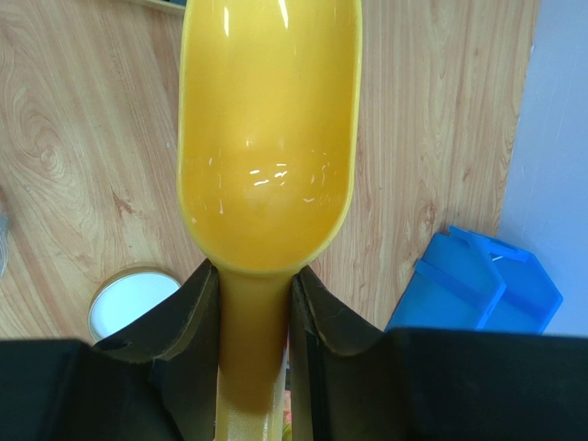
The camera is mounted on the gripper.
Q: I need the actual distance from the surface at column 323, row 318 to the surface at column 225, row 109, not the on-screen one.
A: 2.8in
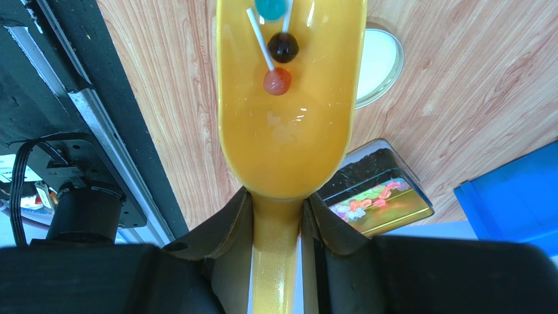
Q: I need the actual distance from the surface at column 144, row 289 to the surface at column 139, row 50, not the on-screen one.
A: 8.5in
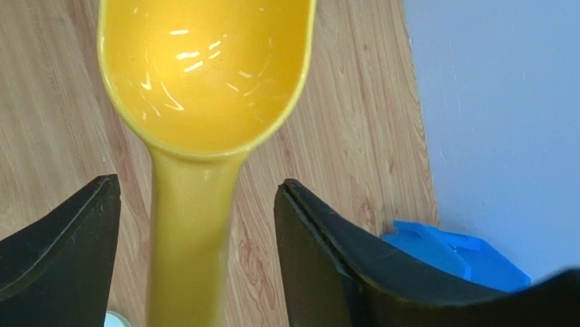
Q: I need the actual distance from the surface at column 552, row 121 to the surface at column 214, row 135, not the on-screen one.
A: 22.5in
